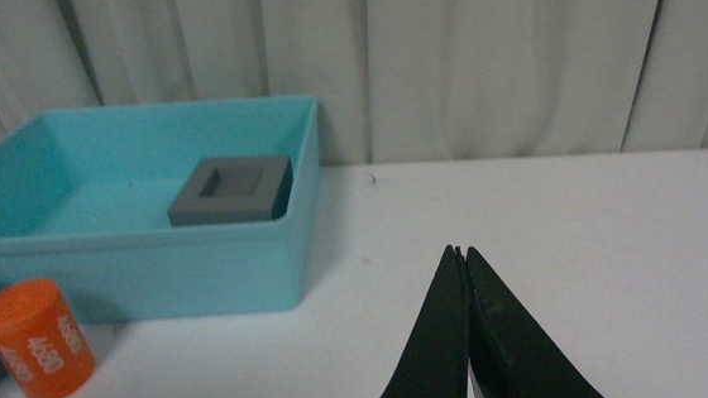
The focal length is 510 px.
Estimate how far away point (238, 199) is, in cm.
43.7
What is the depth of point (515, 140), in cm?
63.8
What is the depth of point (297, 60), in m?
0.558
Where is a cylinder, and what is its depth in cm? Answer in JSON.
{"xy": [42, 341], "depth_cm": 34.1}
